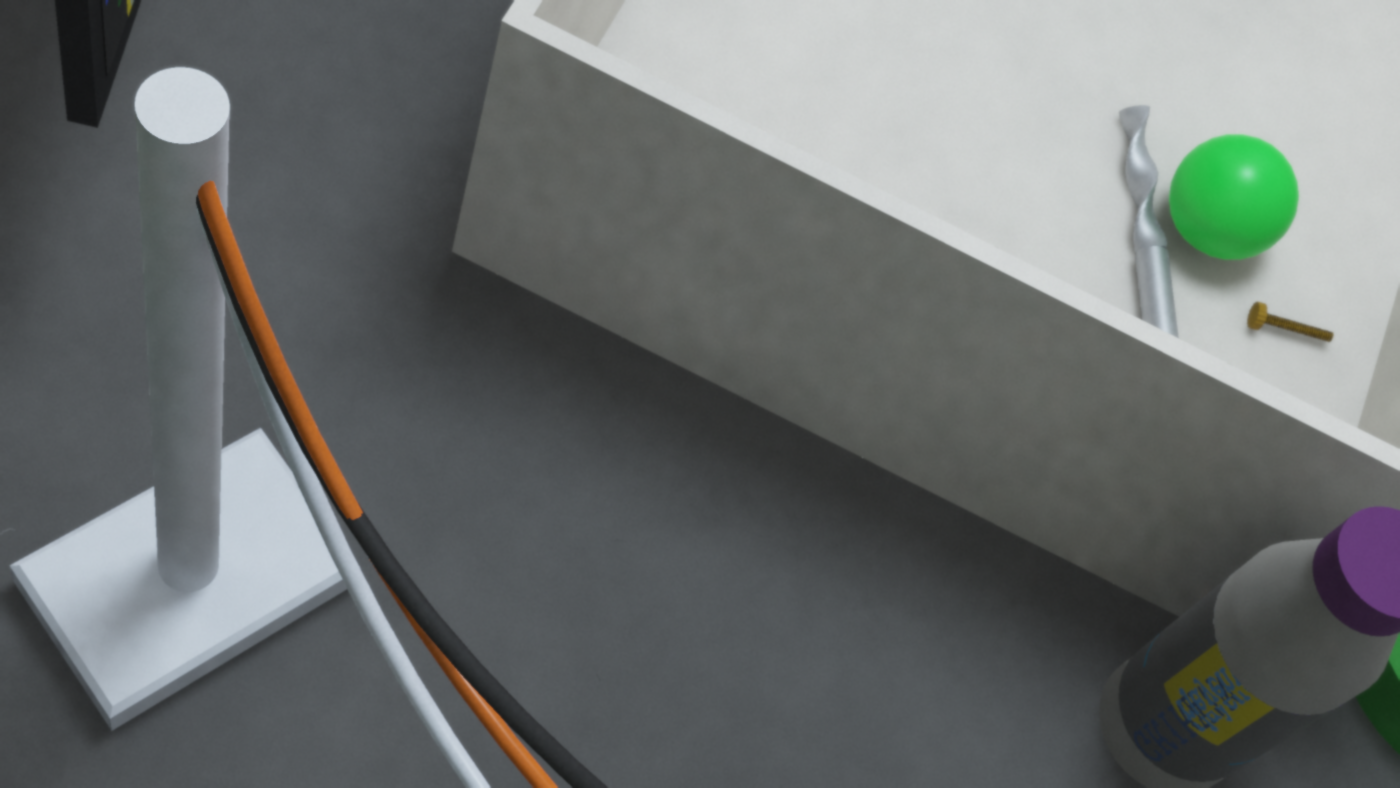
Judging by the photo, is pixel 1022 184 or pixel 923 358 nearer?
pixel 923 358

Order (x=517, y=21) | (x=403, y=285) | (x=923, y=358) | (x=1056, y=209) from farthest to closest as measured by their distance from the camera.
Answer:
(x=1056, y=209) > (x=403, y=285) > (x=923, y=358) > (x=517, y=21)

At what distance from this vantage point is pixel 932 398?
0.587 m

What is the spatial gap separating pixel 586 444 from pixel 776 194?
0.375 feet

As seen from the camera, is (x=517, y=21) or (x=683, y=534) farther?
(x=683, y=534)

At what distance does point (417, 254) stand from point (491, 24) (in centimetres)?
9.5

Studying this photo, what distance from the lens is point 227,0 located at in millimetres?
655

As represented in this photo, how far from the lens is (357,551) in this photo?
1.898 feet

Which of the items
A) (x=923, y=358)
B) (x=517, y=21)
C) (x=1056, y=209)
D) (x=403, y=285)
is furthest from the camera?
(x=1056, y=209)

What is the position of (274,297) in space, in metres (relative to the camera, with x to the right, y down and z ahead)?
(-0.130, -0.030, 0.610)

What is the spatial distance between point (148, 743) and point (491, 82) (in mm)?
203

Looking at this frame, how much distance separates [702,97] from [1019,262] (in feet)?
0.597

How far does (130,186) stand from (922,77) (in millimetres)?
272

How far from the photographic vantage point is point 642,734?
0.573 meters

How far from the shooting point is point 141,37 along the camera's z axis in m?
0.641

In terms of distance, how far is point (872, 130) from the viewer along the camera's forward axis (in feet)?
2.248

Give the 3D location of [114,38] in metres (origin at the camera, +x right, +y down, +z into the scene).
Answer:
(-0.151, -0.091, 0.513)

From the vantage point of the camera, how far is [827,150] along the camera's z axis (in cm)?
67.7

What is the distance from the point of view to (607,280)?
0.607 metres

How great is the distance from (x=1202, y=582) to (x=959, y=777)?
0.097 metres

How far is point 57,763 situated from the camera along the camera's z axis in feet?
1.749

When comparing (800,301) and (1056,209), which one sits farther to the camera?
(1056,209)

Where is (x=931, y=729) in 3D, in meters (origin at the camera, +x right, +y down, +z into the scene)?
(0.069, 0.100, 0.593)
